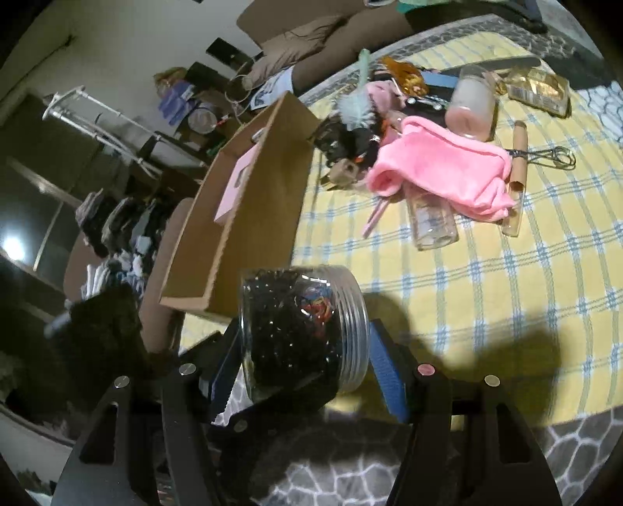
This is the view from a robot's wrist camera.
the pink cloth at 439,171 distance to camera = 6.3 inches.
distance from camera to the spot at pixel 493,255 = 5.4 inches.
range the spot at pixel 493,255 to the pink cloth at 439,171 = 3.1 inches.
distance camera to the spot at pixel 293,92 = 36.0 inches.
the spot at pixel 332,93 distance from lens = 16.8 inches.
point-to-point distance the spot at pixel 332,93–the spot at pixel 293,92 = 25.7 inches.
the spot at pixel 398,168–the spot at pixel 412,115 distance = 4.4 inches.
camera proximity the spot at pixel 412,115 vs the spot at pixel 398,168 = The spot at pixel 398,168.
